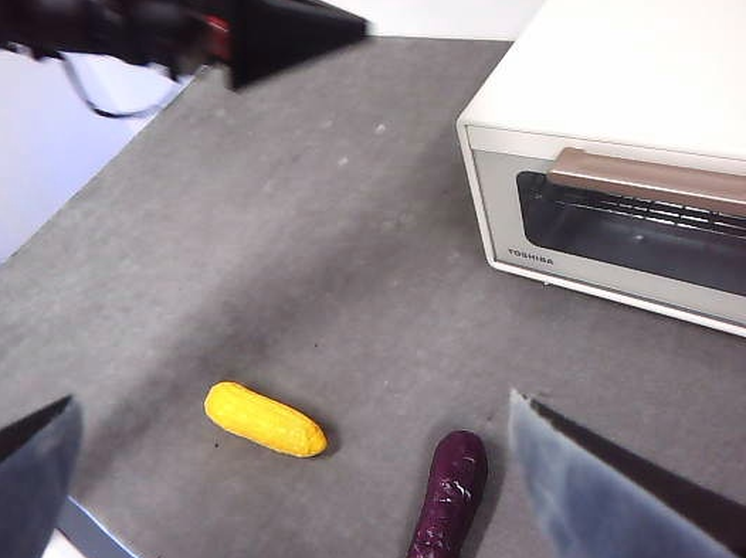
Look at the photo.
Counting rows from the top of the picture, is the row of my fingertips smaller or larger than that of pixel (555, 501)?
smaller

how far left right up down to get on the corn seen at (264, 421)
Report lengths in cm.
left 3.4, down 24.6

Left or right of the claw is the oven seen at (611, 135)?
right

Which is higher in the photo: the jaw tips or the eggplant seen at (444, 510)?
the jaw tips

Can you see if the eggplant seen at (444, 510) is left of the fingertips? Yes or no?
no

